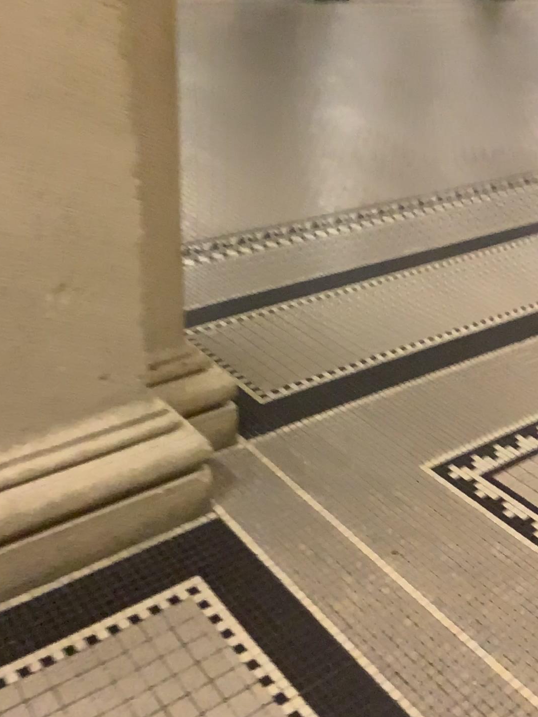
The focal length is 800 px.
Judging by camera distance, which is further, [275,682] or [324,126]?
[324,126]

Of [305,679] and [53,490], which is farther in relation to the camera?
[53,490]

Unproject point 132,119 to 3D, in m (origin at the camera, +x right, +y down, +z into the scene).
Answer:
(-0.23, -0.41, 1.37)

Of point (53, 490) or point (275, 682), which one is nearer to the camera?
point (275, 682)

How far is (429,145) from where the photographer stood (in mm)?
4499

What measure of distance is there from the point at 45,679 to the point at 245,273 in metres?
1.76

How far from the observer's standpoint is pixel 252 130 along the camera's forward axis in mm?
4532

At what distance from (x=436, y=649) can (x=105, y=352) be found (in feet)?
2.62

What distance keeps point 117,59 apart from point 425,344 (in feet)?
4.65

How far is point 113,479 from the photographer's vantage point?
154cm

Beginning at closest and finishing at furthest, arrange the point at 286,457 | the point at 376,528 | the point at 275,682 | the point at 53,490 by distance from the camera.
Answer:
the point at 275,682
the point at 53,490
the point at 376,528
the point at 286,457

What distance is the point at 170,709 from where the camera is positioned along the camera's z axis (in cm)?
129

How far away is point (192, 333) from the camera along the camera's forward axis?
2415mm

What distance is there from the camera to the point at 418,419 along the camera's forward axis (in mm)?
2056

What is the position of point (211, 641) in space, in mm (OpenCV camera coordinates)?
(-100, 491, 1407)

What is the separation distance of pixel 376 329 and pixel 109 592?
129 cm

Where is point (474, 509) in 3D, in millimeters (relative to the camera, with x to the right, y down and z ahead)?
(447, 330, 1741)

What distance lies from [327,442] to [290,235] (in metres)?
1.48

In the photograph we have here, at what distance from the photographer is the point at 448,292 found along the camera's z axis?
2.78m

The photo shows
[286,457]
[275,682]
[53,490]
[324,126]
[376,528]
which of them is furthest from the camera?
[324,126]

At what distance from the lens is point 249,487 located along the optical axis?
1.79 metres

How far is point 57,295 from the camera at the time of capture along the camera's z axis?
139 centimetres

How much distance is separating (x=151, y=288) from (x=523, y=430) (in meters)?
1.00
